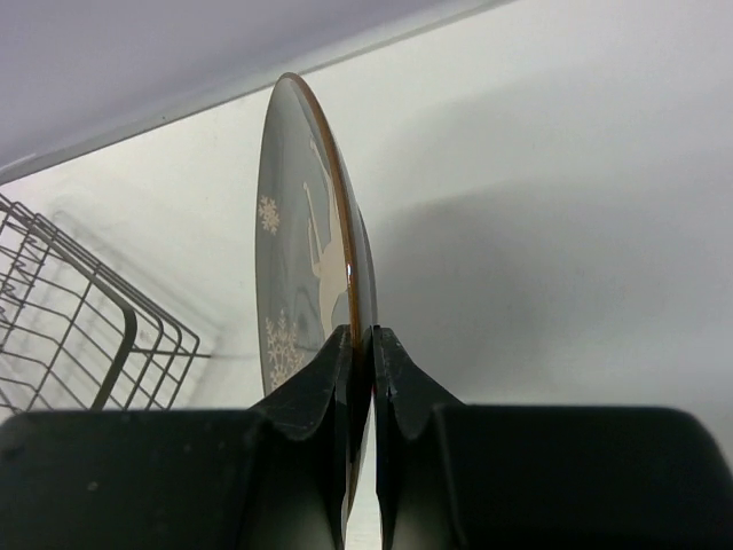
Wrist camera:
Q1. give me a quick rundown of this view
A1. Two black gripper fingers hold a decorated plate nearly edge-on, with pale snowflakes and an animal figure on a grey face. Part of a dark wire rack is at the left, over a plain white surface. A greyish-lavender area runs along the top left.

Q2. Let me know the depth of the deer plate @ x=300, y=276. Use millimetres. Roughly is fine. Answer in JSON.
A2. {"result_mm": 204}

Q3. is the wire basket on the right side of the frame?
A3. no, it's on the left

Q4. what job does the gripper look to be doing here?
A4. moving a plate, maybe to or from a rack

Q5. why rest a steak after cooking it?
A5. so the juices stay in the meat

